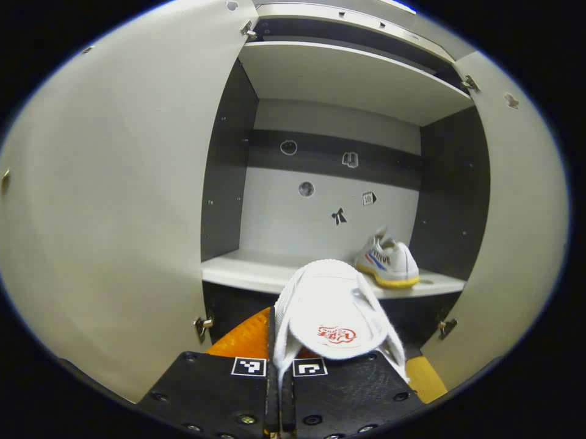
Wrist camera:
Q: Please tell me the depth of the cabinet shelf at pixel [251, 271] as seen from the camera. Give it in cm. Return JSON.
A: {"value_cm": 28.9}
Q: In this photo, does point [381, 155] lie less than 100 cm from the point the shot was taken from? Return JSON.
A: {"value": true}
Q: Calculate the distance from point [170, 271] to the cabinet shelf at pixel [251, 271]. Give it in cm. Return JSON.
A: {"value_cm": 13.8}
